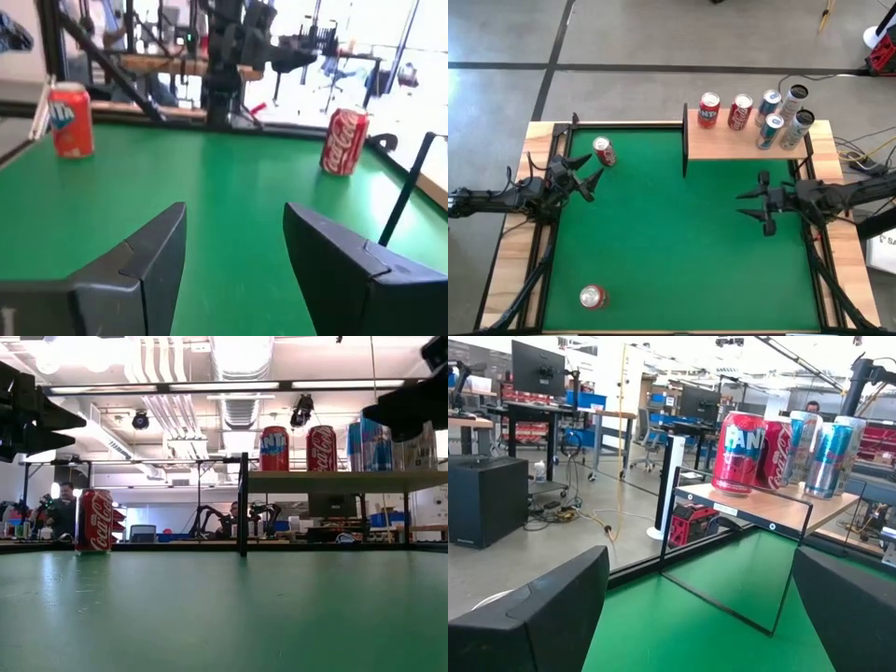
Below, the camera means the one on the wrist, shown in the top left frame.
the spot at (175, 223) depth estimate = 8.4 cm
distance the spot at (56, 30) to the spot at (54, 208) = 40.9 cm
more distant of the spot at (373, 87) / the cola can at (344, 141) = the spot at (373, 87)
closer to viewer the spot at (349, 284) vs the spot at (56, 30) = the spot at (349, 284)
the spot at (434, 223) distance to camera = 47.0 cm
camera depth of the spot at (54, 208) = 40.0 cm
